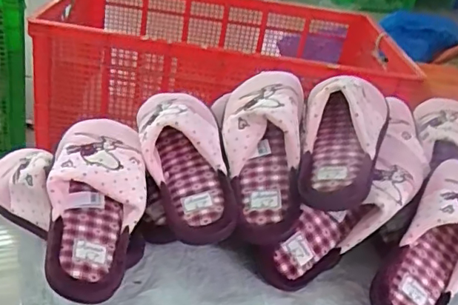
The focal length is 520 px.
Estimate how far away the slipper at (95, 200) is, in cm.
55.3
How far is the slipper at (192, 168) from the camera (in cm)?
61.3
